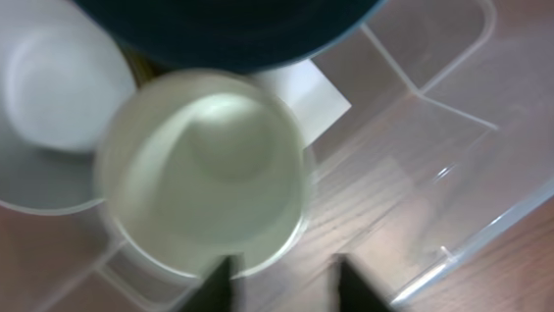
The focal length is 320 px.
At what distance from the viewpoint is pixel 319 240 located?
0.262m

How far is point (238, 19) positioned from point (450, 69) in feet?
0.510

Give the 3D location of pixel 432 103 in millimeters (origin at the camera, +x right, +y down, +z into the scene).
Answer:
(116, -39, 236)

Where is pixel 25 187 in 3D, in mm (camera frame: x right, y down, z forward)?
(-152, 19, 191)

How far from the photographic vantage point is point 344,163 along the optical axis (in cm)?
24.6

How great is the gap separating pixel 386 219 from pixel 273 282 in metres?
0.109

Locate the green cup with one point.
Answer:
(207, 172)

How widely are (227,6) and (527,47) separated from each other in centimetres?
21.3

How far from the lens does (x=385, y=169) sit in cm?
24.8

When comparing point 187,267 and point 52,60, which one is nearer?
point 187,267

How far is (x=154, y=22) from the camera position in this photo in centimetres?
16.2

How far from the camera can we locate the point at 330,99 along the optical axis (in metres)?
0.232

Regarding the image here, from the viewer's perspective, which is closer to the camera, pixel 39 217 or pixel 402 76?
pixel 402 76

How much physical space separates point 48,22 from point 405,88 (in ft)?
0.765

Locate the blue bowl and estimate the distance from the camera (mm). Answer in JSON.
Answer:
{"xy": [226, 20], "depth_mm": 193}

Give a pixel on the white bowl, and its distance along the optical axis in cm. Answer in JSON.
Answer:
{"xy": [41, 108], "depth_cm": 21.0}

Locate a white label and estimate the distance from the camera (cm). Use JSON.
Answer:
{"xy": [311, 92], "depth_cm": 23.0}

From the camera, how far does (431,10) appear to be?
0.724 feet

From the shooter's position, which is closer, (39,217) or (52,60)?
(52,60)

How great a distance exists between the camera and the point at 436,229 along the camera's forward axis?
26.0 centimetres

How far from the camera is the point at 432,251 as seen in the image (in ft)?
0.868
